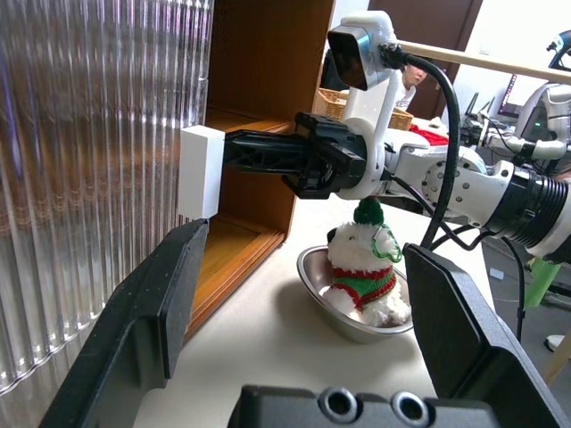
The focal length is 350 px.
Distance of the point at x=401, y=308 from the lens?
Answer:
approximately 0.361 meters
How much distance separates the camera from the shiny steel bowl seen at x=323, y=300?
Answer:
approximately 0.333 meters
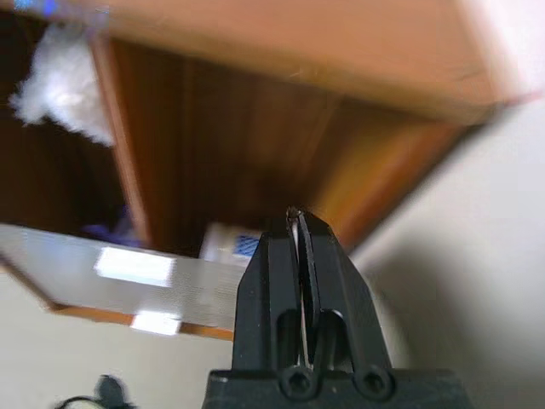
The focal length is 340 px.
Distance of the point at x=383, y=83 from the lens?
Answer:
approximately 0.143 meters
How much distance separates the camera from the point at x=228, y=249?
Answer:
approximately 0.369 meters
